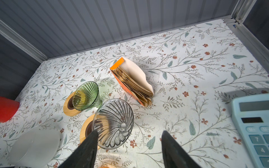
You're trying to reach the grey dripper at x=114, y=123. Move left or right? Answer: left
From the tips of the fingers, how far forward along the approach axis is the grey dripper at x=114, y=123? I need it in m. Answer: roughly 0.141 m
